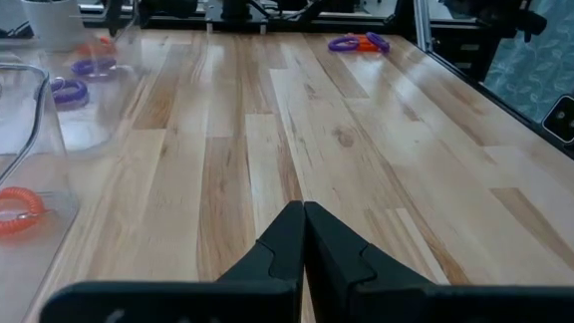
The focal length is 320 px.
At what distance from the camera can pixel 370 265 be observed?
6.5cm

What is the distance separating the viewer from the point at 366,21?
697 mm

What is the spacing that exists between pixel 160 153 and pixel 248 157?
8.8cm

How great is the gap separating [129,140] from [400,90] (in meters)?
0.37

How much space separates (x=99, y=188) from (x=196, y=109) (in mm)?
159

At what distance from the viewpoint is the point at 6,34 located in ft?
1.59

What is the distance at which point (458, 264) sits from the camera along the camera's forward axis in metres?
0.24

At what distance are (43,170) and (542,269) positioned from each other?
41.8 cm

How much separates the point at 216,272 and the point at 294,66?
1.287 ft

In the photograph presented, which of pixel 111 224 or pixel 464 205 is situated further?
pixel 464 205

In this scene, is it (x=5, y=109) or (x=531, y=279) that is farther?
(x=5, y=109)

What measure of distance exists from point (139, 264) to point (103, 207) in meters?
0.07

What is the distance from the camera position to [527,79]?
74.85 inches

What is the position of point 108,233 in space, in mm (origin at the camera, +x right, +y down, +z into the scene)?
(-135, 54, 238)

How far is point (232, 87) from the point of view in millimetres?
452

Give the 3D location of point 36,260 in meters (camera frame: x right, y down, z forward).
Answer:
(-0.172, 0.068, 0.215)

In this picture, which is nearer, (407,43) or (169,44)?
(169,44)

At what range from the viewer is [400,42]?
0.67 m

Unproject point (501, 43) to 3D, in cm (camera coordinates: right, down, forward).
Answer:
(50.3, -27.7, 76.3)

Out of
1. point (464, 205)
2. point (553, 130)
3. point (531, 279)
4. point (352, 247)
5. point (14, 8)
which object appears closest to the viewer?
point (352, 247)

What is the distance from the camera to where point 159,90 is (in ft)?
1.41

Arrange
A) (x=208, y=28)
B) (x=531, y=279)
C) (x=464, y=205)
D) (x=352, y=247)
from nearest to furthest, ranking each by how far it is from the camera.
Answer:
(x=352, y=247) → (x=531, y=279) → (x=464, y=205) → (x=208, y=28)

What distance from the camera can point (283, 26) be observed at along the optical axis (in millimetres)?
675
